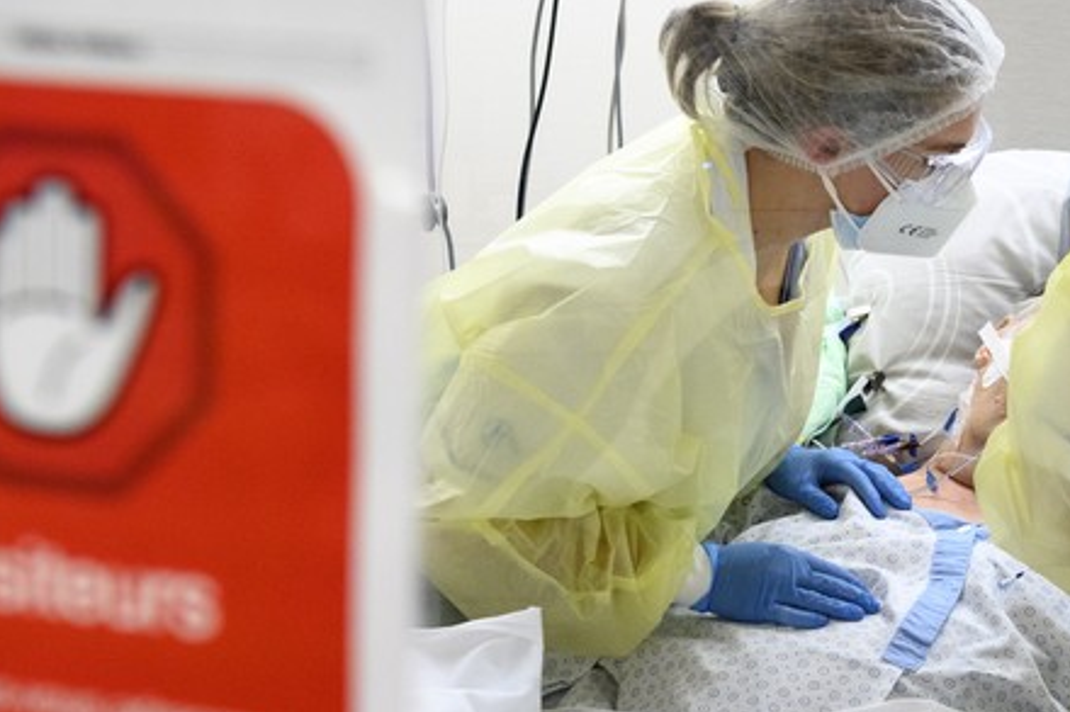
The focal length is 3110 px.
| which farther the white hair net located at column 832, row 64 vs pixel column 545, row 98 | pixel column 545, row 98 |
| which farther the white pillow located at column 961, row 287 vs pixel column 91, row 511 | white pillow located at column 961, row 287 |
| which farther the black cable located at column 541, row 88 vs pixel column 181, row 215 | black cable located at column 541, row 88 |
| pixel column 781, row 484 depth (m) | 2.44 |
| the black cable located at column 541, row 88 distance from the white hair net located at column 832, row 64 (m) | 1.08 |
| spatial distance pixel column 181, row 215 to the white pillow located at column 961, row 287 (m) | 1.72 |
